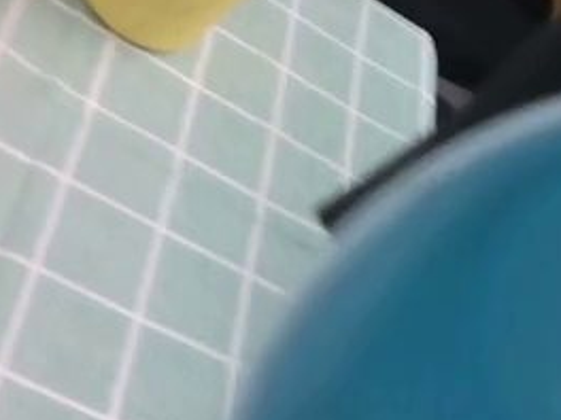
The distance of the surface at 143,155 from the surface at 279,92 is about 10.5 cm.
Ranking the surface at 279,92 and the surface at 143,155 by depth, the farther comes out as the surface at 279,92.
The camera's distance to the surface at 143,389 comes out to 44.2 cm.
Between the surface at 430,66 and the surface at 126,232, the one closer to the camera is the surface at 126,232.
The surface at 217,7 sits 54.9 cm from the camera.
